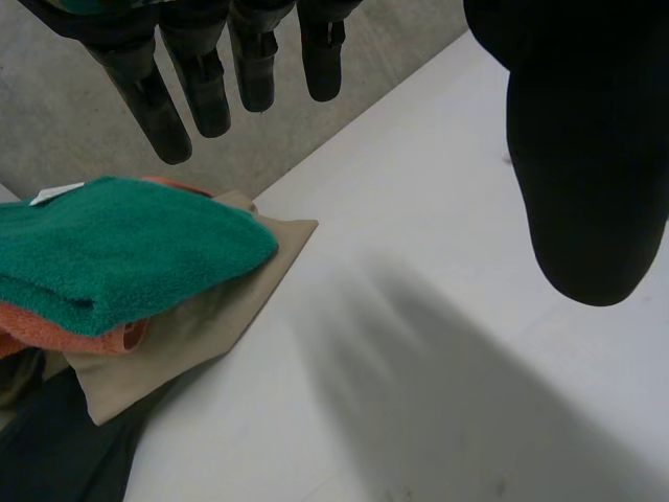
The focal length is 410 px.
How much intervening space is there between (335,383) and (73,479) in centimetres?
19.6

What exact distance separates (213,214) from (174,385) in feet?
0.511

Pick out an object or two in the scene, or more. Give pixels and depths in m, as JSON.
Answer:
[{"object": "beige cloth", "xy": [200, 325], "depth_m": 0.333}, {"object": "dark garment", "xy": [63, 451], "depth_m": 0.285}]

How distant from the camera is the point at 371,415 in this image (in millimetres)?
218

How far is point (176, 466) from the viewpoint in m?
0.280

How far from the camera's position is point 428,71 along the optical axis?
63.5cm

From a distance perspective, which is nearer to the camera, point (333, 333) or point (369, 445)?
point (369, 445)

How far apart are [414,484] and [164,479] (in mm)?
188

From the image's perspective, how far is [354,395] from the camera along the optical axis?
0.234 m

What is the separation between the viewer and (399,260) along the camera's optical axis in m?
0.304

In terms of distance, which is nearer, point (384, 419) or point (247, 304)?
point (384, 419)

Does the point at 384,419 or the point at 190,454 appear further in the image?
the point at 190,454

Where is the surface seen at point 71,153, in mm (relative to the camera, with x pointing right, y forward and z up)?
(-386, 596, 148)

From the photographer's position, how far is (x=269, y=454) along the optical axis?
239 mm

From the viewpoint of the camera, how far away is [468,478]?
167 millimetres

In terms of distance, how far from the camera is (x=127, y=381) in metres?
0.303

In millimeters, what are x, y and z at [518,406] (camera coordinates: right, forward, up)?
(80, 177, -66)

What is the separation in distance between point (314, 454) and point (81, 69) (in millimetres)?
602
